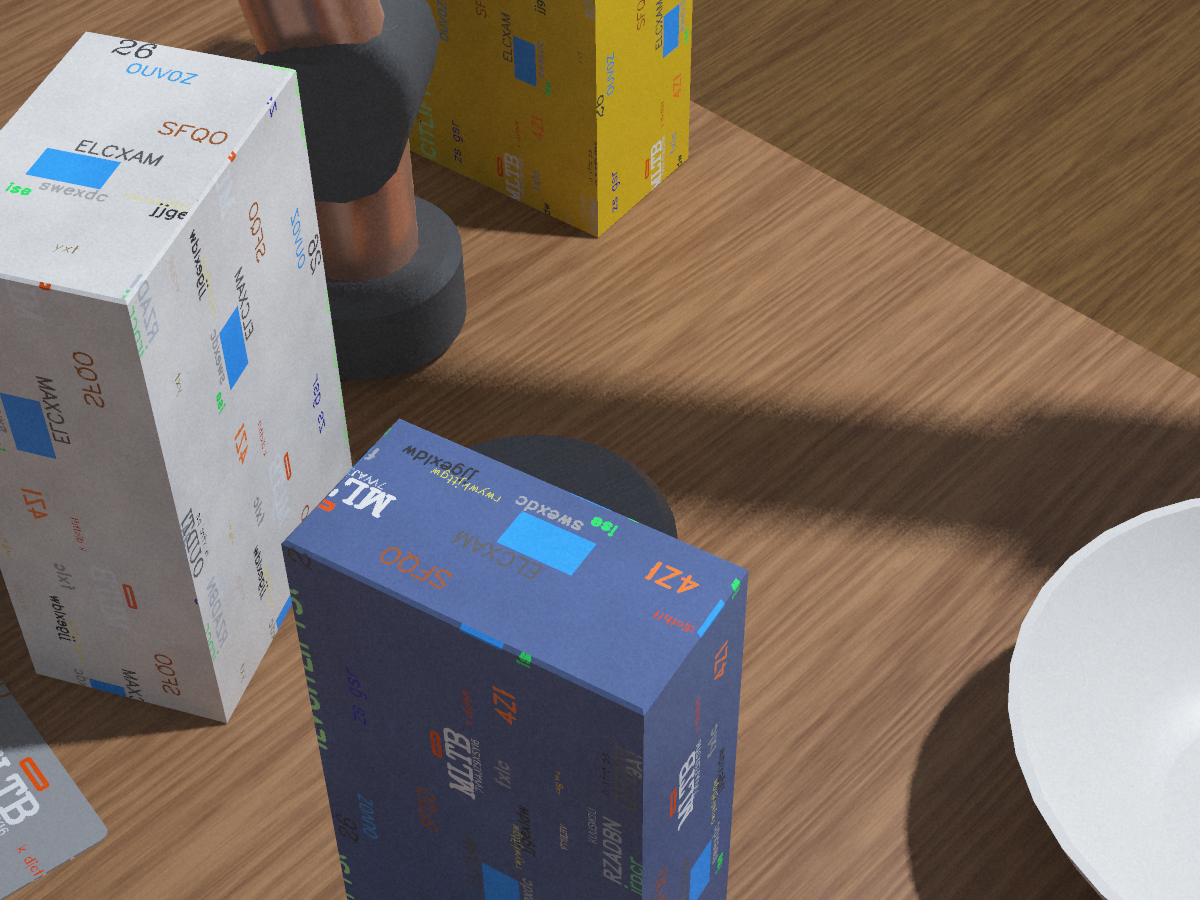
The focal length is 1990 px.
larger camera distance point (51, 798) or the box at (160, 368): point (51, 798)
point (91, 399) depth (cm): 48.5
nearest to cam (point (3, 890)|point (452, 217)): point (3, 890)
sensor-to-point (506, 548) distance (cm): 38.0
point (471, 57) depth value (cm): 70.3
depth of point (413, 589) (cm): 37.3
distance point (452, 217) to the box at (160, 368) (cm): 26.4
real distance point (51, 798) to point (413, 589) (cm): 22.6
